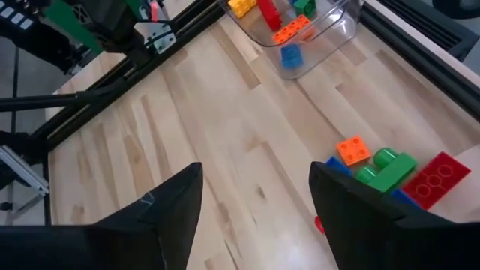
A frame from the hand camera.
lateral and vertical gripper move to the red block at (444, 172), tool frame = right by 22 centimeters, down by 8 centimeters
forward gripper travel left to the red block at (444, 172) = 14 centimeters
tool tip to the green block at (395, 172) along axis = 15 centimeters
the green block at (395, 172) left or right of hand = right
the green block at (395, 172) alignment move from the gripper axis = right by 17 centimeters, down by 8 centimeters
